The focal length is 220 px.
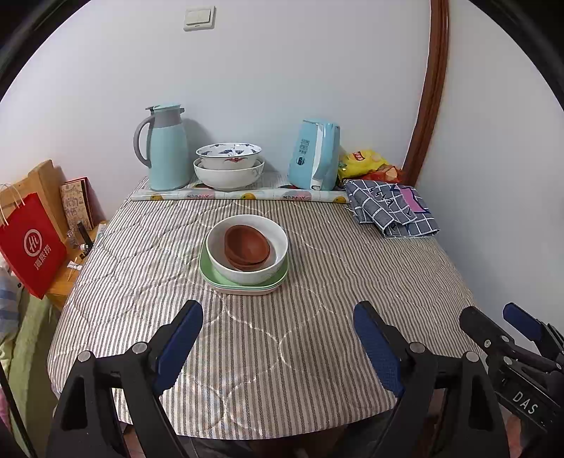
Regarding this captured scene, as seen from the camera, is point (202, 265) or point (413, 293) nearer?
point (202, 265)

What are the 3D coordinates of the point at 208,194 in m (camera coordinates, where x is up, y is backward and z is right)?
(0.089, -0.521, -0.185)

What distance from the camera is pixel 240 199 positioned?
1.768ft

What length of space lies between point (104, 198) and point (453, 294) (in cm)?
116.1

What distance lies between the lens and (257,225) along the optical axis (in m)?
0.362

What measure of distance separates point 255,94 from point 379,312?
643 millimetres

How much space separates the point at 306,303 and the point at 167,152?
495 mm

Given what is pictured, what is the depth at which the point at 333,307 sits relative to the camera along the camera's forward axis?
1.061 ft

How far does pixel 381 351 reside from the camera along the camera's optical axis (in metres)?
0.074

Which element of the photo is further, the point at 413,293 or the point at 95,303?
the point at 413,293

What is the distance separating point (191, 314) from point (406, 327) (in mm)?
357

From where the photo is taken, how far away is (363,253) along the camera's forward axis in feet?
1.446

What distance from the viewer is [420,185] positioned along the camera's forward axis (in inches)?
28.72

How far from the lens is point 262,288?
0.998 ft

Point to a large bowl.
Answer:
(220, 267)

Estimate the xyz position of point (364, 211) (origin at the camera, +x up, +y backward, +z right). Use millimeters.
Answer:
(46, -526, 210)

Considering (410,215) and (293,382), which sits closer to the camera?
(293,382)

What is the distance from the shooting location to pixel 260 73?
0.521 metres

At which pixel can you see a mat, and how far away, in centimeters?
[239, 194], 53.4 centimeters

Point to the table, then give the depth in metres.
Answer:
(317, 353), 0.262 metres
